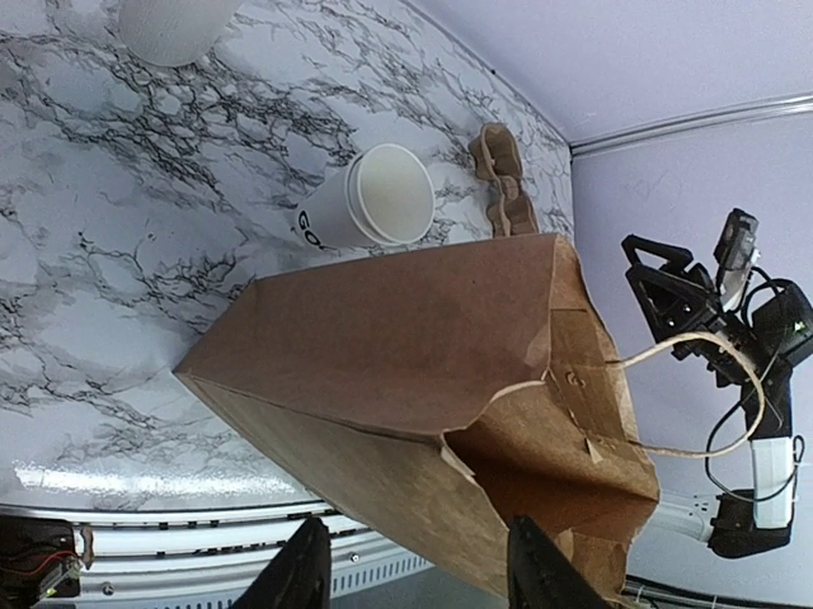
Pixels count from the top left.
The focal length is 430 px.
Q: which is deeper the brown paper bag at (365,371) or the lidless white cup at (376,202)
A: the lidless white cup
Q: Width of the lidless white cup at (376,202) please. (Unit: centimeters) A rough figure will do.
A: approximately 8 centimeters
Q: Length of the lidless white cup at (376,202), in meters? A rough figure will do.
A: approximately 0.12 meters
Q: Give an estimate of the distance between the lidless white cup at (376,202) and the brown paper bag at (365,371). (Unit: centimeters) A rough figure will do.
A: approximately 18 centimeters
